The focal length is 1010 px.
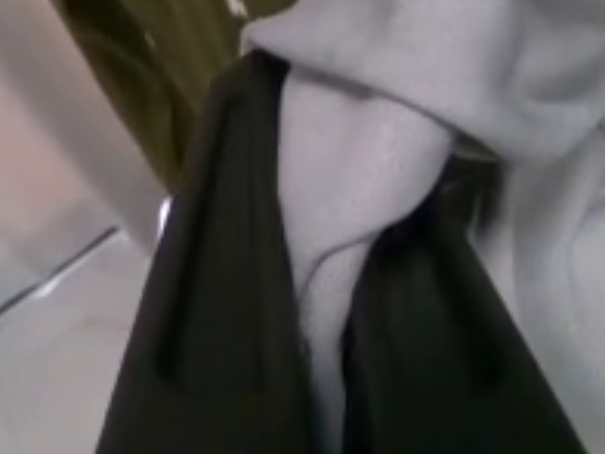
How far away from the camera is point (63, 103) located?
1.347m

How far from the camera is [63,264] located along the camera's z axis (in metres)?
1.596

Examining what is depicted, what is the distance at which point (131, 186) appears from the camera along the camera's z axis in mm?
1479

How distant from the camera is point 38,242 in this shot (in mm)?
1535

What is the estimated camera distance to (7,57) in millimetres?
1259

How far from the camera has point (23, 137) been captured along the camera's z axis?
1.381 meters
